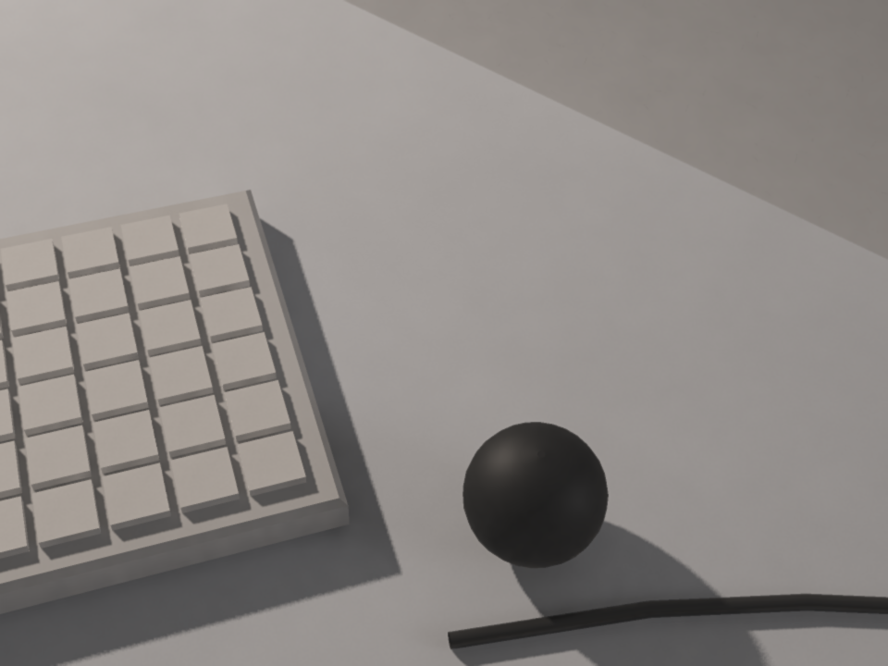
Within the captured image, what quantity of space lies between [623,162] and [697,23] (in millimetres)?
1491

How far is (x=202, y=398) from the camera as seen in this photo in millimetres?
366

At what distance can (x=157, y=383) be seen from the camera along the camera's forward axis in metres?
0.368

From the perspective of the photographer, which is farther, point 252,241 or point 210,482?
point 252,241

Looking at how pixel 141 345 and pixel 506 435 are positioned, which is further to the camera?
pixel 141 345

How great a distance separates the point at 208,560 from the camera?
0.349m

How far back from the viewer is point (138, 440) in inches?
14.00

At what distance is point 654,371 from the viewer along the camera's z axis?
39.8 centimetres

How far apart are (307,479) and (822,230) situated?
20.6 cm

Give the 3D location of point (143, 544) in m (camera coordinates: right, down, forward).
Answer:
(-0.081, 0.057, 0.338)

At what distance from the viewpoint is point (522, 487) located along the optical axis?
0.325 meters

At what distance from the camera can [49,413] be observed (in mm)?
361

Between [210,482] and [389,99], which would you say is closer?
[210,482]

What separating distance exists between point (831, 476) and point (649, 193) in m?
0.126

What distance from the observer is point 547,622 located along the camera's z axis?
33.7 centimetres

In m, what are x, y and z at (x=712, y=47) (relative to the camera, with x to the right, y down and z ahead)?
(0.391, -0.415, 1.826)

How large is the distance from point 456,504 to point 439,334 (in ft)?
0.209
